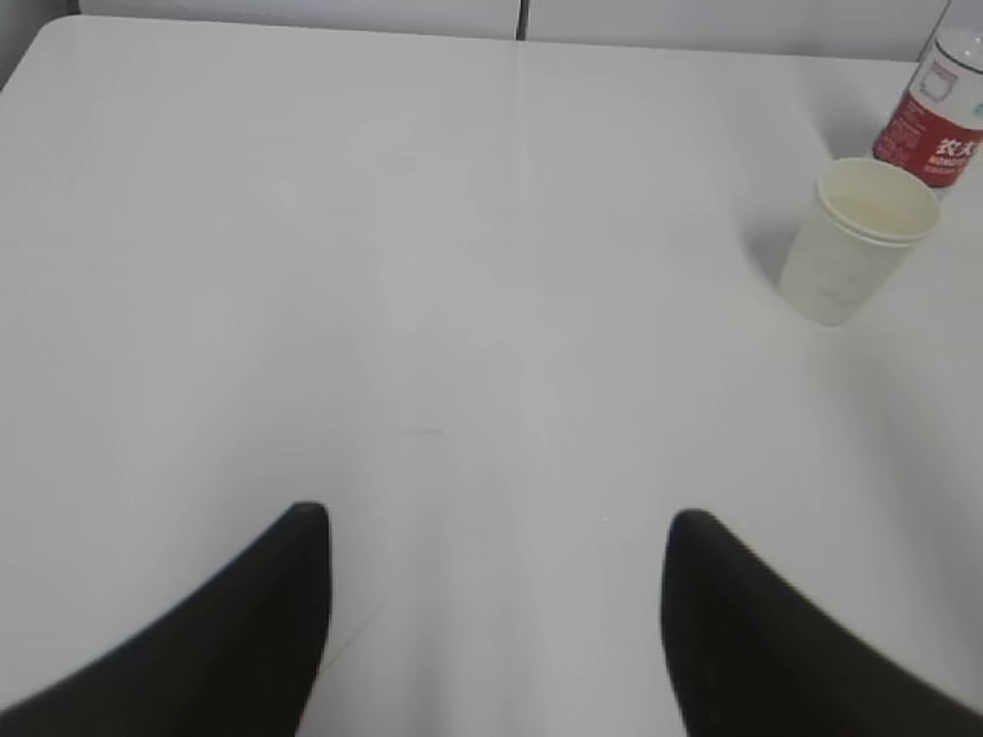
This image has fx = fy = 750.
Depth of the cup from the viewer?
around 17.1 inches

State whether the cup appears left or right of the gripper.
right

